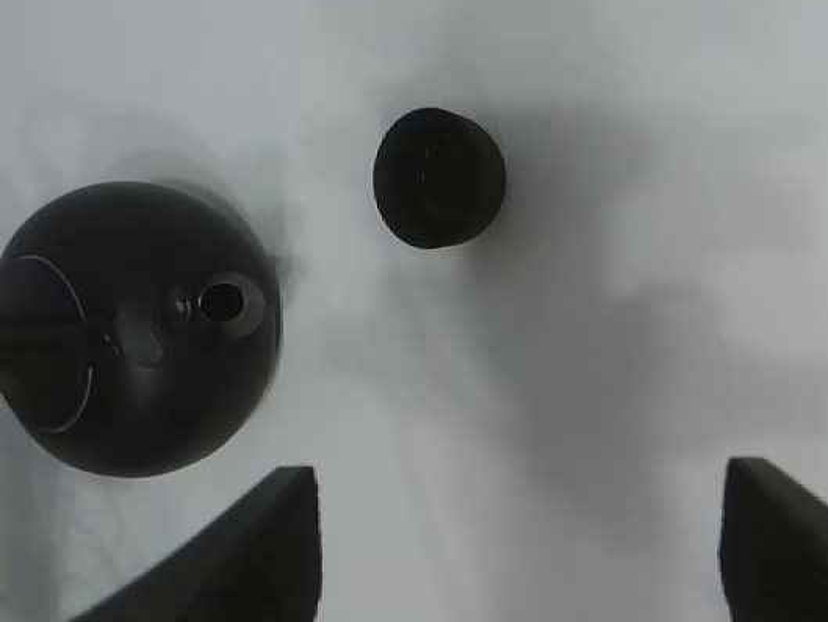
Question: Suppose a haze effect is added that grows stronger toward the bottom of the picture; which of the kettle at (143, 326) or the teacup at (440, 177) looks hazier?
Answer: the kettle

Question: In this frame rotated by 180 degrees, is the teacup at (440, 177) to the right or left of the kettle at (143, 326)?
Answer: left

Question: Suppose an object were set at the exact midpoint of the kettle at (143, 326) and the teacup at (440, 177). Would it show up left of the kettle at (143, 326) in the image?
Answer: no

